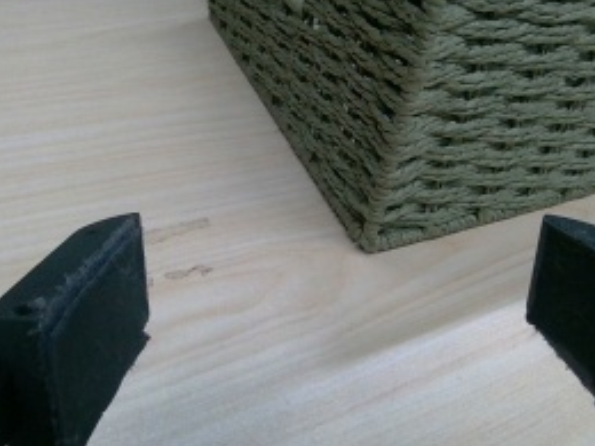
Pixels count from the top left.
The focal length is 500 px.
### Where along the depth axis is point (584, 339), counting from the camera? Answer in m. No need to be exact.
Around 0.09 meters.

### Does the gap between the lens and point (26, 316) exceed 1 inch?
Yes.

